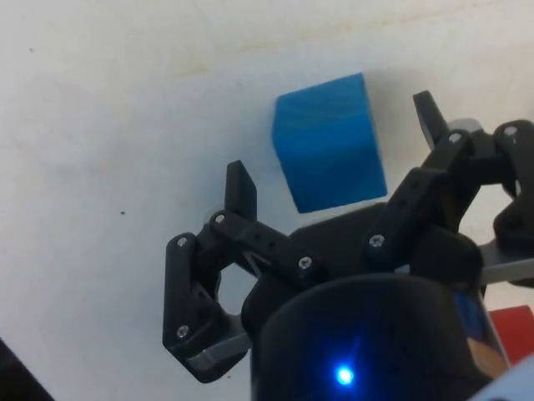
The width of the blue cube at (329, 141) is 48 mm.
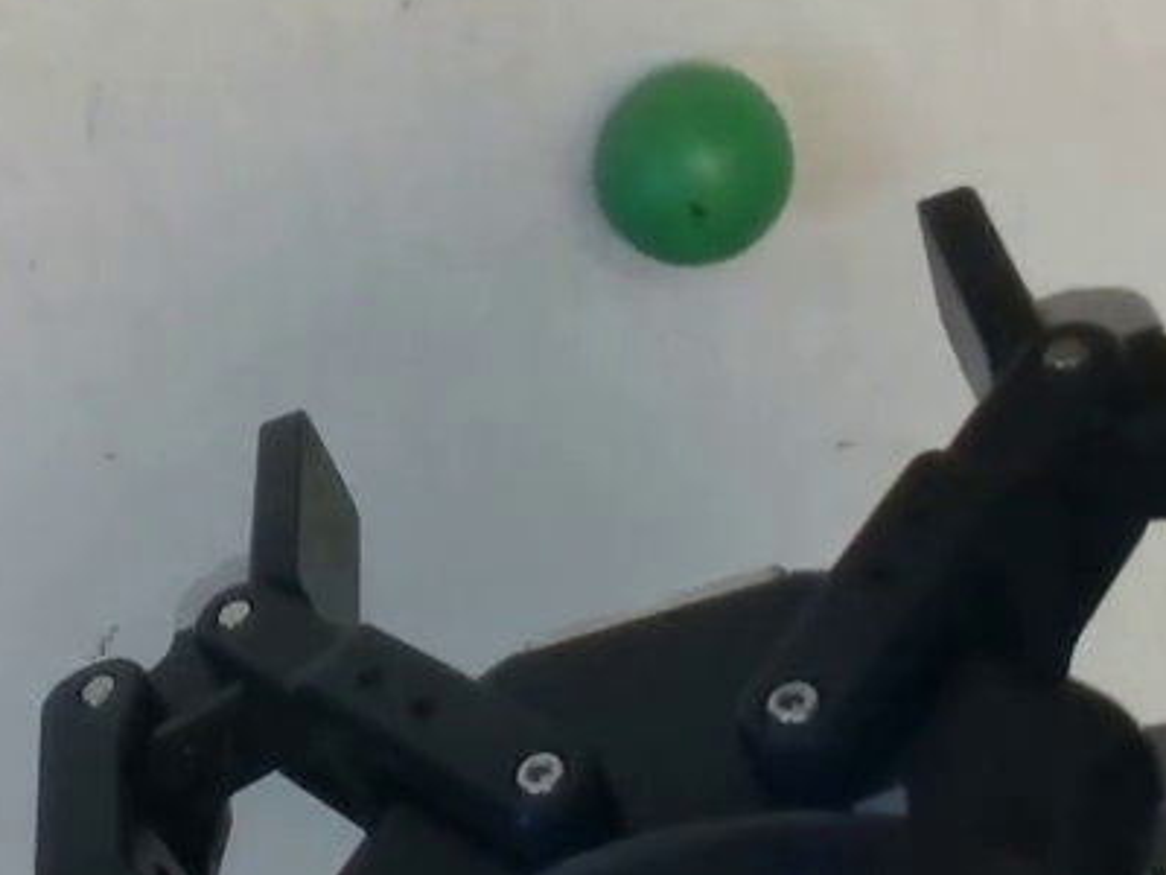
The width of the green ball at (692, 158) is 44 mm.
